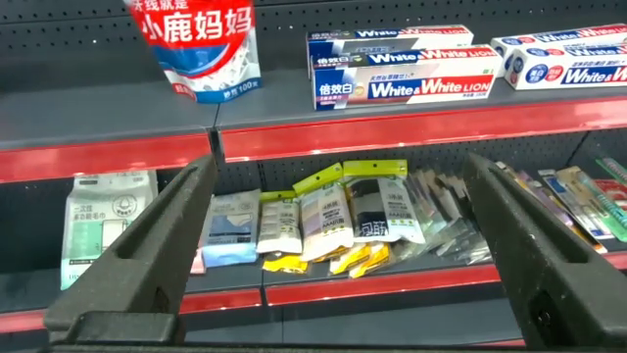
the box at (427,75) span ... 221 mm
the box at (427,75) depth estimate ... 381 mm
object width the box at (427,75) ... 62 mm
